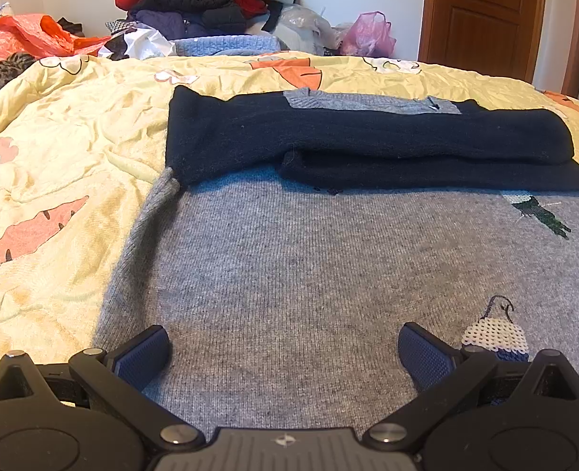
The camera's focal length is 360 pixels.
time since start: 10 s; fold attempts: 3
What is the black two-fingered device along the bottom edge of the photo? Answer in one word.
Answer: Gripper
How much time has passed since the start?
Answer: 10 seconds
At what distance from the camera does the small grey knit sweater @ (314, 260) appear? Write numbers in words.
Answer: Eighteen centimetres.
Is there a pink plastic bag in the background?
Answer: Yes, a pink plastic bag is in the background.
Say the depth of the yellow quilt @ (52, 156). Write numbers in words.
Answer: Twenty-eight centimetres.
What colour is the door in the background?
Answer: The door is brown.
